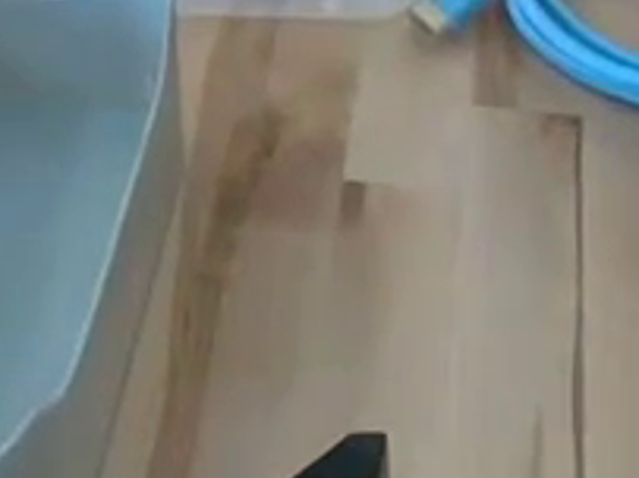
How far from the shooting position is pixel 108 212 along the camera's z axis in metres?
0.362

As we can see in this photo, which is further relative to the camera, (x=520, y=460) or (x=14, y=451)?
(x=520, y=460)

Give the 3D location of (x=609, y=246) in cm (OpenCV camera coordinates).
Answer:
(10.4, 0.3, 35.5)

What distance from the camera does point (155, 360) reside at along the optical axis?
332mm

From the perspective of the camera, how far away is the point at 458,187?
0.371 metres

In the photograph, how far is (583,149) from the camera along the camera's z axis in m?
0.382

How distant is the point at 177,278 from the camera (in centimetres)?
35.1

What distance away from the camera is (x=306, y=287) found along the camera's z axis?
34.8 cm

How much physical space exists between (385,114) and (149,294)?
0.115 metres

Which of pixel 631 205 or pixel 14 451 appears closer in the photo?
pixel 14 451

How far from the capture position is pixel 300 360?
33.1 cm

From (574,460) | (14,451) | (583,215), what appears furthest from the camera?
(583,215)

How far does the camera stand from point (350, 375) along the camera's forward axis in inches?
12.89

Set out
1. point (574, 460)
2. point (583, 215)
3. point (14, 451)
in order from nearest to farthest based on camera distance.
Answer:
point (14, 451), point (574, 460), point (583, 215)

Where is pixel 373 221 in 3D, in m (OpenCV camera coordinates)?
(0.020, -0.006, 0.363)

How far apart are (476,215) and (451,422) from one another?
0.083 metres

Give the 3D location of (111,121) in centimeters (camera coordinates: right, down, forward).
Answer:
(-7.3, -4.2, 38.3)

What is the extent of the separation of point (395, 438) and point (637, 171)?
0.144 meters

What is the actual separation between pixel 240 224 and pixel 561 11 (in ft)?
0.516

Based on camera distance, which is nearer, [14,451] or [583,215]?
[14,451]

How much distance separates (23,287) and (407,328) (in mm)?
126

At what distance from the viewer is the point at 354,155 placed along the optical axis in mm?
381

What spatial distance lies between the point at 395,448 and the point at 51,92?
18.1 cm
